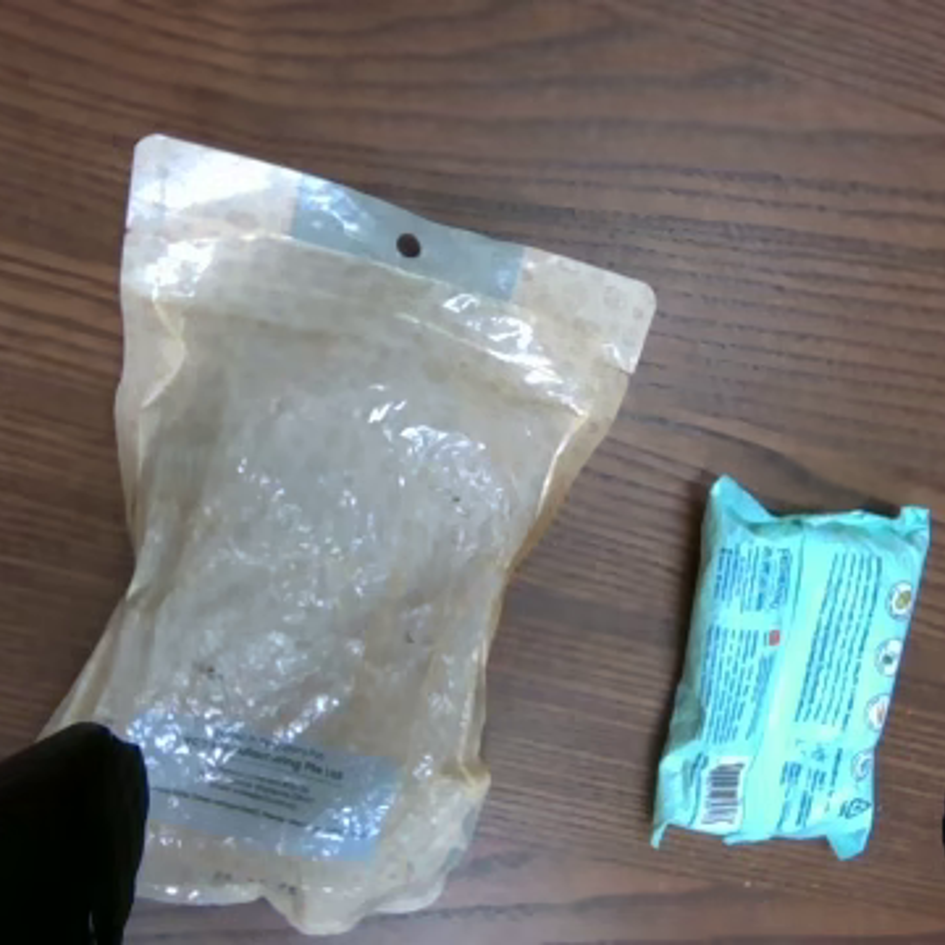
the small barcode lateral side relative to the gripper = Right
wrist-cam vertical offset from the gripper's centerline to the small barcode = Down: 0.153 m
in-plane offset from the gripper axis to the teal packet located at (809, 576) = Right: 0.089 m, down: 0.078 m
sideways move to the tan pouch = Left: 0.044 m
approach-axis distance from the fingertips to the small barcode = 0.140 m
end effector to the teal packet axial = 0.162 m
